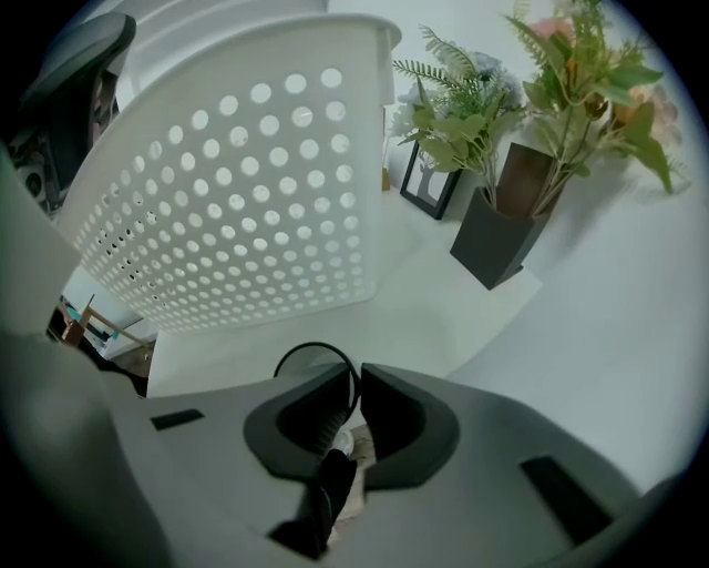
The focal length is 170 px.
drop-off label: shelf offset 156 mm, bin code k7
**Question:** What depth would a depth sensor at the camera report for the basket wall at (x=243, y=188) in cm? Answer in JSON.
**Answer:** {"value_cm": 7.7}

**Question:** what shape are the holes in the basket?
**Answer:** they're round.

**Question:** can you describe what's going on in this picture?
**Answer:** a wide-angle camera looks past a gripper's jaws at a white surface with a large white basket full of round holes on it. to the right there are dark planters with leafy, flowery plants, and a black-framed picture sits behind them against a pale wall.

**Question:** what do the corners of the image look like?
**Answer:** they're dark, with a rounded black edge around the wide-angle view.

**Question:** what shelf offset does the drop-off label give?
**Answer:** 156 mm

